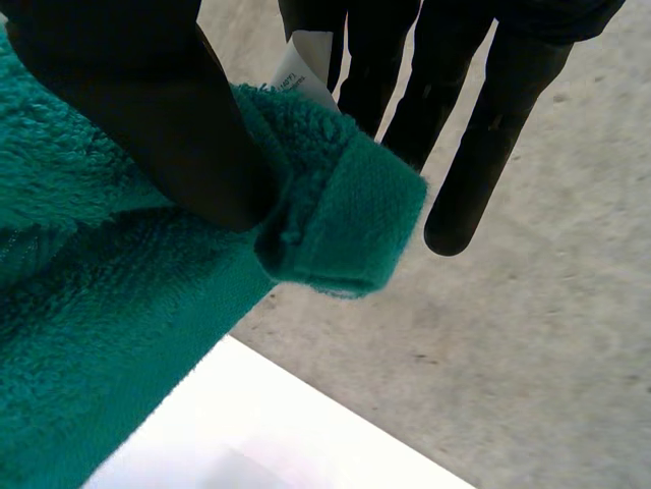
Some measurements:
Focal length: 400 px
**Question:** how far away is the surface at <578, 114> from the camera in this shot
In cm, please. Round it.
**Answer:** Depth: 44 centimetres.

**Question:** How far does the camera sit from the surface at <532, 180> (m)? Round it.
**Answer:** It's about 0.46 metres away.

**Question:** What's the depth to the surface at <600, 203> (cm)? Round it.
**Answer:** 44 centimetres, roughly.

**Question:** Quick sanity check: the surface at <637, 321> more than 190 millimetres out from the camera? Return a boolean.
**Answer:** True

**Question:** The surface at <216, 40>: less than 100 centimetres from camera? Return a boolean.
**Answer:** True

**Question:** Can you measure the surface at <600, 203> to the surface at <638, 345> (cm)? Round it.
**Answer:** They're about 16 centimetres apart.

